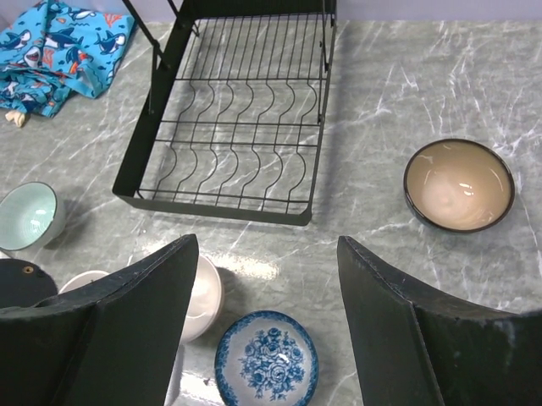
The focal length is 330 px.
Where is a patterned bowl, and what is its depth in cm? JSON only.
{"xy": [266, 361], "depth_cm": 41.7}
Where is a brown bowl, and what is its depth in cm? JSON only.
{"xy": [458, 183], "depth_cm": 44.4}
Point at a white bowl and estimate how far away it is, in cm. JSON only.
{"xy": [207, 291], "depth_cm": 46.1}
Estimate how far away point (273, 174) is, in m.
0.521
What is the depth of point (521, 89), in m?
0.499
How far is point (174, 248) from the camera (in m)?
0.124
